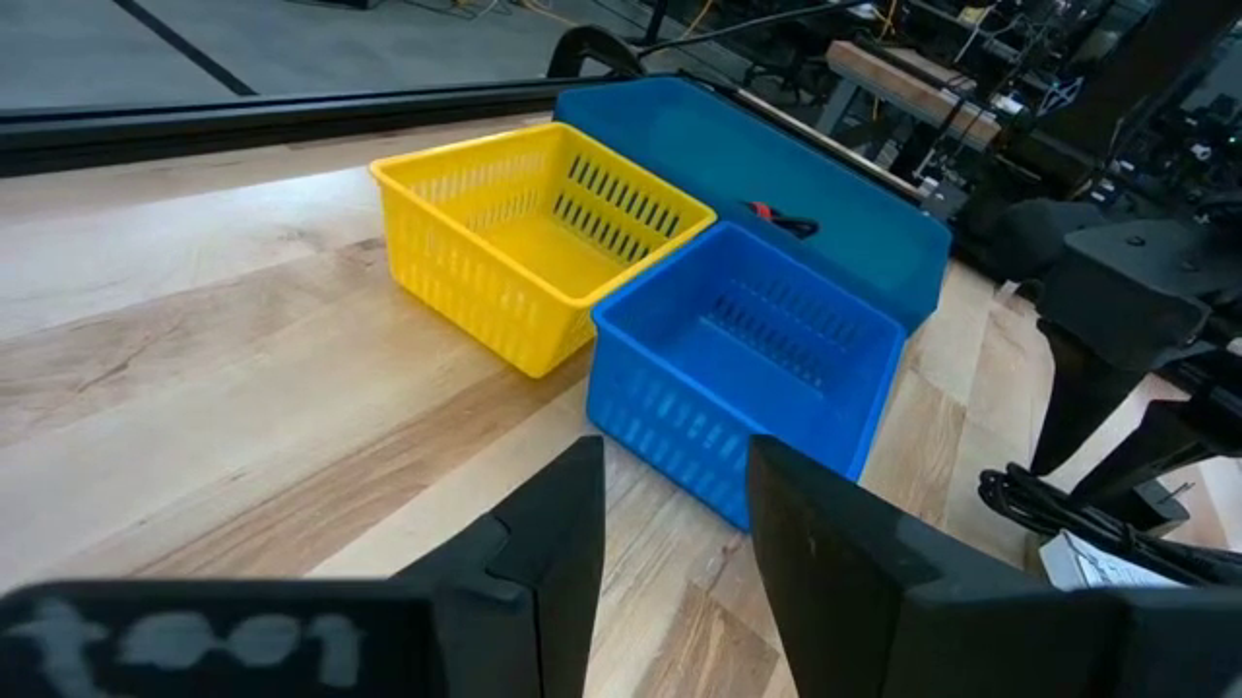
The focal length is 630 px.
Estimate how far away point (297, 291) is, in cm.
26.9
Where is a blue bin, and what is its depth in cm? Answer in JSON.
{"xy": [744, 351], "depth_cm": 35.6}
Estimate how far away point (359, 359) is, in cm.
25.3
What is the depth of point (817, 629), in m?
0.077
